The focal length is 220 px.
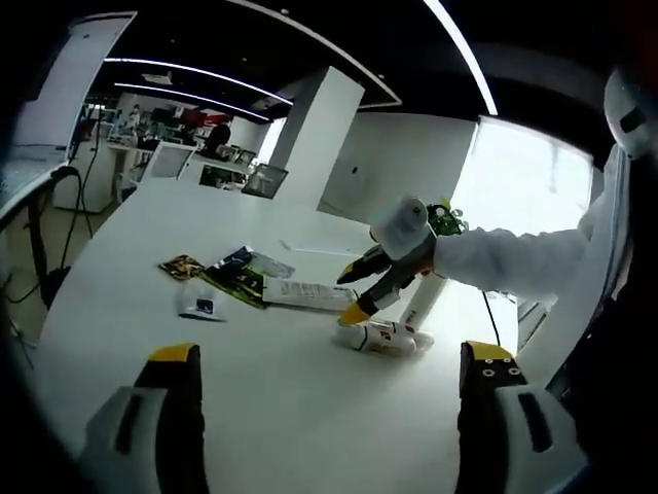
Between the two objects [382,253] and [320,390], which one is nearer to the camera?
[320,390]

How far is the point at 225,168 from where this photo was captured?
7.009ft

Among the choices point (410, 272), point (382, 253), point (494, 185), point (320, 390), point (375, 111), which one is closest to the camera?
point (320, 390)

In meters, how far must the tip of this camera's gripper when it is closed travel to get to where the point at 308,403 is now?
0.107

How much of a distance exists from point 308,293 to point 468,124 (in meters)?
3.229

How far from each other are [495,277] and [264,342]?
29.4cm

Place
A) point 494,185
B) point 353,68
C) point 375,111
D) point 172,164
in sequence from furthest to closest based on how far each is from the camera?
1. point 375,111
2. point 353,68
3. point 494,185
4. point 172,164

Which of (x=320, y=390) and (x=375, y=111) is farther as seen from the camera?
(x=375, y=111)

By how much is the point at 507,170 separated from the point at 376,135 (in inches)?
89.12

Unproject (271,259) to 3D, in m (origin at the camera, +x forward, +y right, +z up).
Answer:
(0.426, -0.122, -0.026)

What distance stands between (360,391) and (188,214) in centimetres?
54.2

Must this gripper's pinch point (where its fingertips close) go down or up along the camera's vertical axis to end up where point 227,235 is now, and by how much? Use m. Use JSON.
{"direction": "up", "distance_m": 0.077}

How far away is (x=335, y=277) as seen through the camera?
46.9cm

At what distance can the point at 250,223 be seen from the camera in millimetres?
590

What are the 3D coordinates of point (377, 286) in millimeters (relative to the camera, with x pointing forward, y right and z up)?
(285, 61, -54)

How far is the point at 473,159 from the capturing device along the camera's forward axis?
2.229 m

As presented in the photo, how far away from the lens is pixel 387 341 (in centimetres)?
26.5

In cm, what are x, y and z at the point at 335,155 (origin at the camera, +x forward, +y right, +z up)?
(301.0, 4.9, 134.4)

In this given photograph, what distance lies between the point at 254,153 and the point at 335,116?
61.14 inches

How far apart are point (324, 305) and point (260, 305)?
3.90 inches

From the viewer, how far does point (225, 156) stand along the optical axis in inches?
108.48

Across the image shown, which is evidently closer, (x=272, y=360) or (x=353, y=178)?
(x=272, y=360)

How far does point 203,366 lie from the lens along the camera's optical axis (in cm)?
15.3

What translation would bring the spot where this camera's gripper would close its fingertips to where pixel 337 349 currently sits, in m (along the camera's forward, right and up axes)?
(0.132, 0.009, -0.081)

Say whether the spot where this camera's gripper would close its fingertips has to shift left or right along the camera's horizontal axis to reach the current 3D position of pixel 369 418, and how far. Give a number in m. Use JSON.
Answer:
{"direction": "right", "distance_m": 0.040}

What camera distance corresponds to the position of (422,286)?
0.341 metres

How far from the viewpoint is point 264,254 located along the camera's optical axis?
0.441 metres
